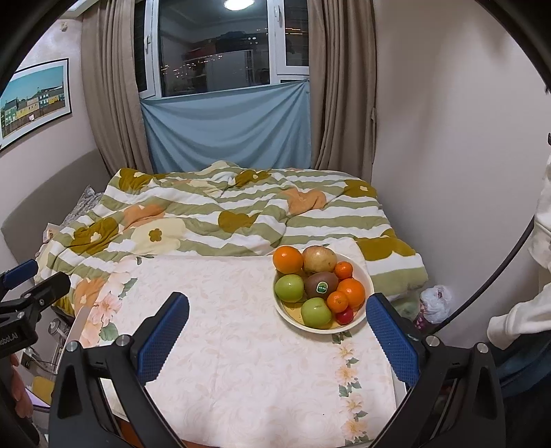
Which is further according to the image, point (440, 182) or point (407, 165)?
point (407, 165)

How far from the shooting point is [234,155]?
1.544 metres

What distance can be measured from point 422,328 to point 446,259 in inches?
12.13

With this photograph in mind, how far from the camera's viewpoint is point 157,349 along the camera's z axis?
6.9cm

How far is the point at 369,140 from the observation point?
1.216 m

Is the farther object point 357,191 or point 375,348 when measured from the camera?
point 357,191

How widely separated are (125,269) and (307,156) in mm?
1472

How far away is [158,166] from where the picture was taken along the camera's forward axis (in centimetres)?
153.8

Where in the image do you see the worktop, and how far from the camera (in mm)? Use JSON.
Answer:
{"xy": [248, 372], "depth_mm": 288}

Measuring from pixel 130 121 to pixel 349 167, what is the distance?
1.685 metres

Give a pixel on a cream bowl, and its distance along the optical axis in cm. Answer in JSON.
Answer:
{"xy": [366, 276], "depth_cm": 39.4}

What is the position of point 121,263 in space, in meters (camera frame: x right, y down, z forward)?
(-0.437, 0.079, 0.477)

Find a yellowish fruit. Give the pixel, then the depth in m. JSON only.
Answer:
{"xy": [319, 259], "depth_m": 0.387}

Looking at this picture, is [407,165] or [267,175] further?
[267,175]

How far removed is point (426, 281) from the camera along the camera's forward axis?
21.42 inches

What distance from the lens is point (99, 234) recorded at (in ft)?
2.745

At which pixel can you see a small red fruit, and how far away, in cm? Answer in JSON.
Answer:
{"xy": [344, 315], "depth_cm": 33.3}

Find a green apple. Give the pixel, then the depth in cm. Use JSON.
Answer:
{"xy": [289, 288], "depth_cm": 36.3}

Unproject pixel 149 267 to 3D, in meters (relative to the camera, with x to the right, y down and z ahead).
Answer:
(-0.325, 0.081, 0.472)

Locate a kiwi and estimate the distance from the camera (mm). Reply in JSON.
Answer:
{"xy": [321, 283], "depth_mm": 359}

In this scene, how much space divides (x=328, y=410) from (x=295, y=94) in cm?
163.4

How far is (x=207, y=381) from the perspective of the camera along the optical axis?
271 millimetres

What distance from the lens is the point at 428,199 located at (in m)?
0.760
